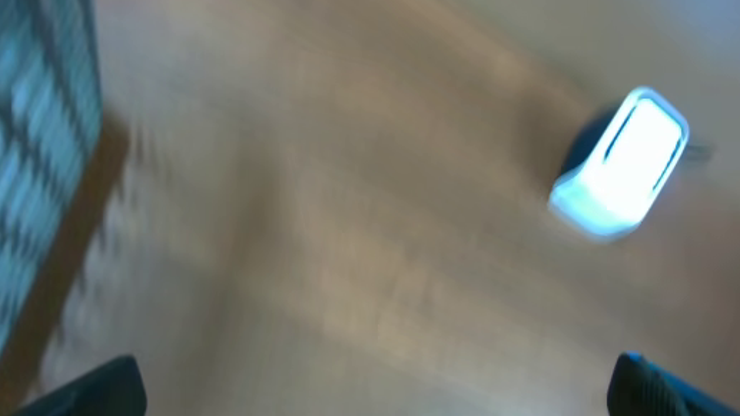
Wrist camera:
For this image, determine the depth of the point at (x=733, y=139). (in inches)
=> Its depth is about 21.4 in.
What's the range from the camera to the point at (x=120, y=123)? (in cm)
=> The camera is 37.7 cm from the point at (x=120, y=123).
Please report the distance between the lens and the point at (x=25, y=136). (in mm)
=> Estimated at 204 mm.
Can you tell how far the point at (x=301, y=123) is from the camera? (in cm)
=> Somewhere near 43.2 cm.
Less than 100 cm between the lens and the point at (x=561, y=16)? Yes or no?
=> Yes.
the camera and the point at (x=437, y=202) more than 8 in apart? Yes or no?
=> Yes.
